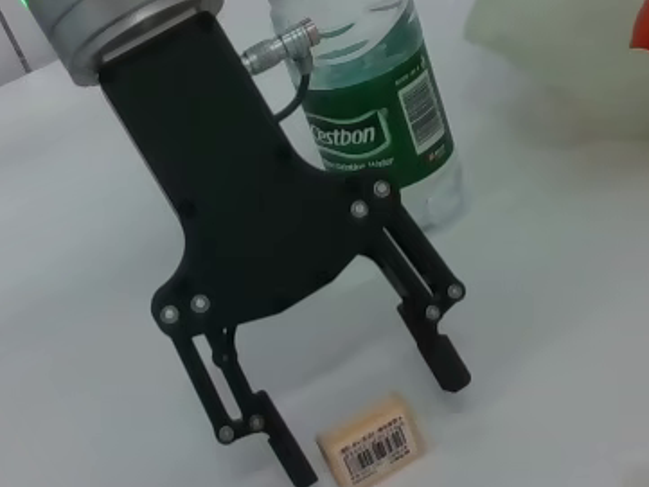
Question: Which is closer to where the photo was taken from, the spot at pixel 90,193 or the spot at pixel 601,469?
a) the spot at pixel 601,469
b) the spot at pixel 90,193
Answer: a) the spot at pixel 601,469

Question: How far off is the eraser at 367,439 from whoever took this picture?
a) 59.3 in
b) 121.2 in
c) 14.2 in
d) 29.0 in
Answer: c) 14.2 in

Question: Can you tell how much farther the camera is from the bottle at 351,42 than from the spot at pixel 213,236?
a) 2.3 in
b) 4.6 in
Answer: b) 4.6 in

